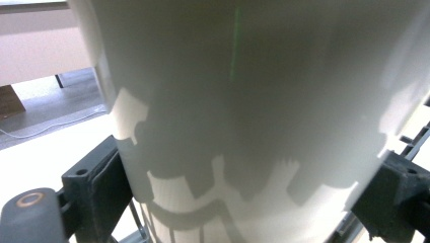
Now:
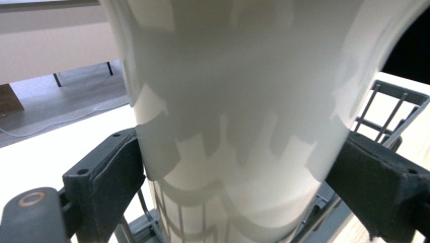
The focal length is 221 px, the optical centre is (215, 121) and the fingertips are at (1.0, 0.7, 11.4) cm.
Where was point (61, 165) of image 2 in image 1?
[57, 168]
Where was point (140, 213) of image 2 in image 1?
[133, 228]
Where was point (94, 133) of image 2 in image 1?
[95, 133]
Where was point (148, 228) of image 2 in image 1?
out of view
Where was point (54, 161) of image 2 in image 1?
[50, 163]
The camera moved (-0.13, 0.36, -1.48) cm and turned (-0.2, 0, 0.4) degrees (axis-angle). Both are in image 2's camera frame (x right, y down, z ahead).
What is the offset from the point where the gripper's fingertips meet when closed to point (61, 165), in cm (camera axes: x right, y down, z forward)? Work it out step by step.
Match in image 1: (57, 168)
Lens distortion: small
Corrected for the turn = (57, 168) rotated by (0.2, 0, -0.4) degrees = (57, 168)
Parallax in x = 57 - 61 = -4 px, too small to triangulate
Depth: about 25.5 cm
Right of the camera: about -18.0 cm
Down from the camera: about 5.1 cm
From the fingertips = (right, down, depth) - fingertips = (-18.0, 5.1, 25.5) - (1.0, 0.7, 11.4) = (-19.0, 4.4, 14.1) cm
Between the fingers? no
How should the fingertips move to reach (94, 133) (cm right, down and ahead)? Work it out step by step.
Match in image 1: (95, 133)
Lens distortion: small
Corrected for the turn = (95, 133) rotated by (0.2, 0, -0.4) degrees = (95, 133)
Parallax in x = 95 - 94 = 1 px, too small to triangulate
Depth: about 30.6 cm
Right of the camera = (x - centre x) * depth / focal length = (94 - 215) * 30.6 / 221 = -16.8 cm
Down from the camera = (y - centre y) * depth / focal length = (133 - 121) * 30.6 / 221 = 1.7 cm
From the fingertips = (right, down, depth) - fingertips = (-16.8, 1.7, 30.6) - (1.0, 0.7, 11.4) = (-17.8, 1.0, 19.2) cm
Between the fingers? no
